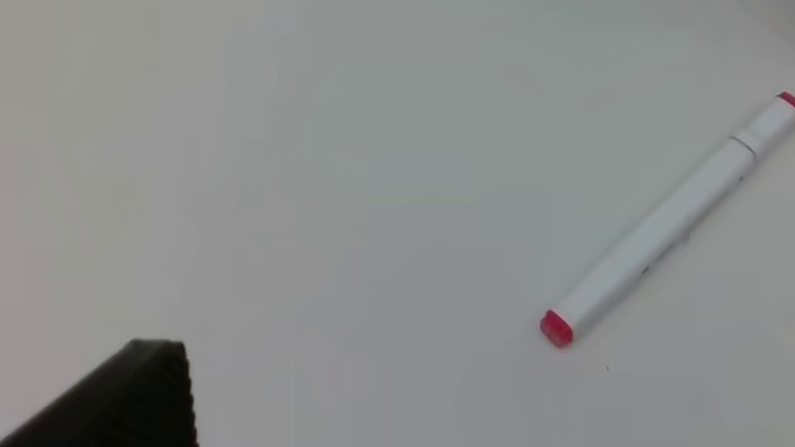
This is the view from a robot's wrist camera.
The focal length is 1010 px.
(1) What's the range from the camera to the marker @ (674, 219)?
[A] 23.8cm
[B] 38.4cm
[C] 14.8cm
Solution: B
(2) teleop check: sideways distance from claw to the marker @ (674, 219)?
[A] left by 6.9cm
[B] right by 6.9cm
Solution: B
